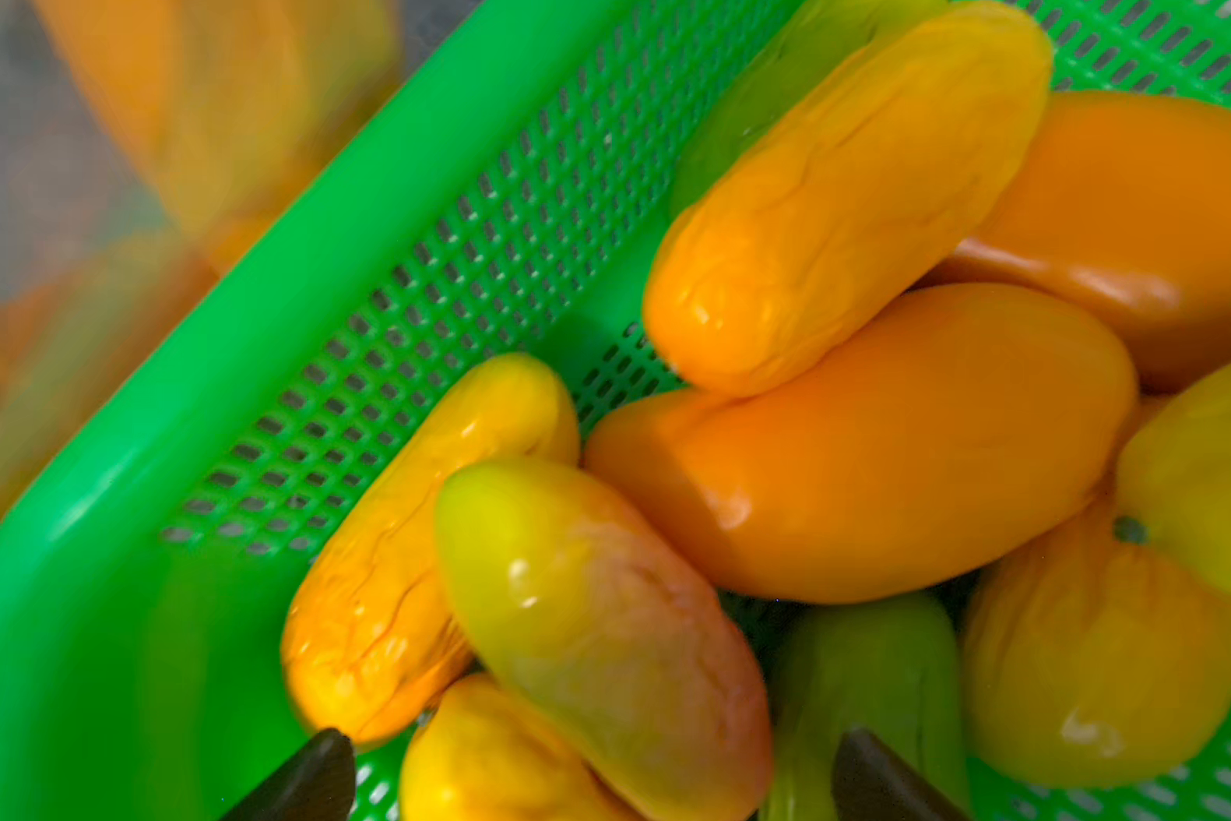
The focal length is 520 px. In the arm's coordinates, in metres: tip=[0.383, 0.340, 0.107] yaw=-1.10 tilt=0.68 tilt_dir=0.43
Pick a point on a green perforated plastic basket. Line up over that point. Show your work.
Green perforated plastic basket: pixel (86, 552)
Where the gripper would land: (605, 730)
Gap right in the picture ≈ -0.098 m
Gap up in the picture ≈ 0.033 m
Picture right, in the arm's axes = (cos(yaw), sin(yaw)) = (cos(-1.10), sin(-1.10)) = (0.454, -0.891)
Picture up, in the arm's axes = (-sin(yaw), cos(yaw)) = (0.891, 0.454)
Move = gap right · picture right + gap up · picture up = -0.098 · (0.454, -0.891) + 0.033 · (0.891, 0.454) = (-0.015, 0.102) m
New position = tip + move = (0.383, 0.340) + (-0.015, 0.102) = (0.368, 0.442) m
Length of the move = √((-0.015)² + 0.102²) = 0.103 m
Lined up to begin with (within 0.02 m)? 0.103 ≥ 0.02, so no
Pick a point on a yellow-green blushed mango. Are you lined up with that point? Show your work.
Yellow-green blushed mango: pixel (594, 632)
Where the gripper would land: (605, 730)
Gap right in the picture ≈ -0.003 m
Gap up in the picture ≈ 0.019 m
Picture right, in the arm's axes = (cos(yaw), sin(yaw)) = (cos(-1.10), sin(-1.10)) = (0.454, -0.891)
Picture up, in the arm's axes = (-sin(yaw), cos(yaw)) = (0.891, 0.454)
Move = gap right · picture right + gap up · picture up = -0.003 · (0.454, -0.891) + 0.019 · (0.891, 0.454) = (0.016, 0.011) m
New position = tip + move = (0.383, 0.340) + (0.016, 0.011) = (0.399, 0.351) m
Length of the move = √(0.016² + 0.011²) = 0.019 m
Lined up (within 0.02 m)? 0.019 < 0.02, so yes
